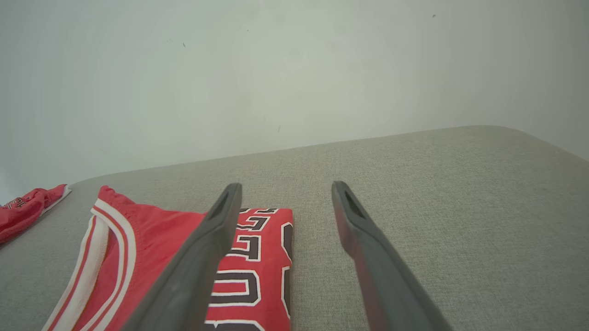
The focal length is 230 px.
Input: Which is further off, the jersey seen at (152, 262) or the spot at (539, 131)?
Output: It would be the spot at (539, 131).
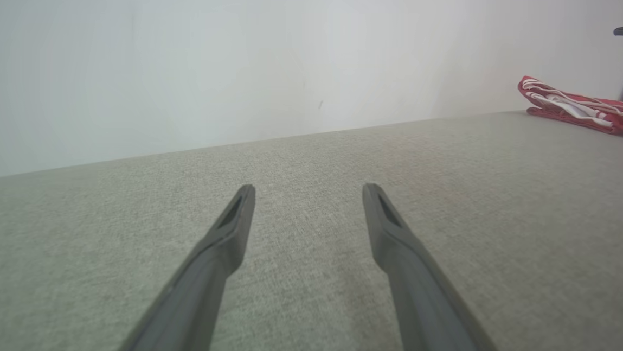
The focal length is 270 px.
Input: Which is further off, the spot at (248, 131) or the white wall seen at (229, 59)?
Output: It would be the spot at (248, 131).
